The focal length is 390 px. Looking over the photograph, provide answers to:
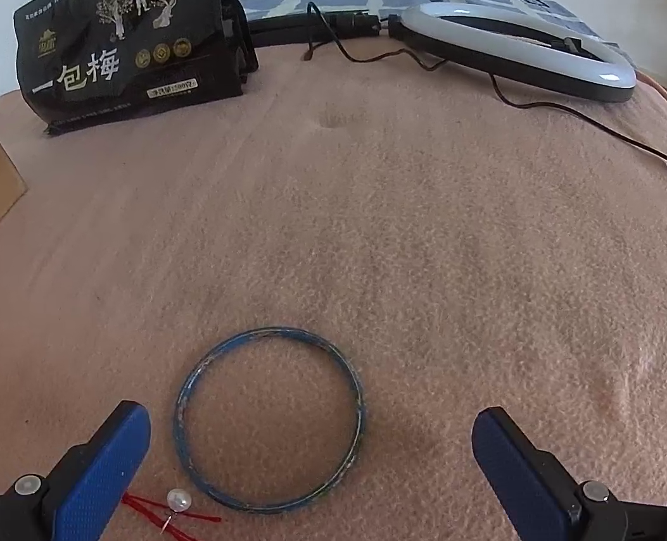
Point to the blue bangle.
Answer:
(268, 418)

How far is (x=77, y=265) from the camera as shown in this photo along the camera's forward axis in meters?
0.185

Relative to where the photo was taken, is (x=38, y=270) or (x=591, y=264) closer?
(x=591, y=264)

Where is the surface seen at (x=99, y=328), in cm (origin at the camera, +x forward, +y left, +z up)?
(15.7, 10.9, -2.6)

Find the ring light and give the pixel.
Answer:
(519, 47)

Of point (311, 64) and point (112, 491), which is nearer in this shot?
point (112, 491)

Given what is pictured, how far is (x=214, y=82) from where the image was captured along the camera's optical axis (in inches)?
11.02

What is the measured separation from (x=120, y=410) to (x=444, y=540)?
10.6cm

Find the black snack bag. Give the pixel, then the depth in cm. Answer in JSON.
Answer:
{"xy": [127, 35], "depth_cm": 25.3}

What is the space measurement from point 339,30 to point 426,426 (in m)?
0.379

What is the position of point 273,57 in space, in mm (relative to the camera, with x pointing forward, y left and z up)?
(343, 55, 212)

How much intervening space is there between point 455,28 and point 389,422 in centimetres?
30.3

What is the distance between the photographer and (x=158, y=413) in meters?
0.131

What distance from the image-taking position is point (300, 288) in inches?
6.42

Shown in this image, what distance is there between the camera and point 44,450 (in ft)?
0.390

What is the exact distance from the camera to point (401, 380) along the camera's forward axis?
13.4 centimetres

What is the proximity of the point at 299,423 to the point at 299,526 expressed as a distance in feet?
0.119

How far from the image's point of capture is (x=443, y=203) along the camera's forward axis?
0.621ft

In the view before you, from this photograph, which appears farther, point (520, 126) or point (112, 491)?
point (520, 126)

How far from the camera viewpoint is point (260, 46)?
14.37 inches

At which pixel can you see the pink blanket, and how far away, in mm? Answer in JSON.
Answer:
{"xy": [431, 232], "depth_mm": 177}
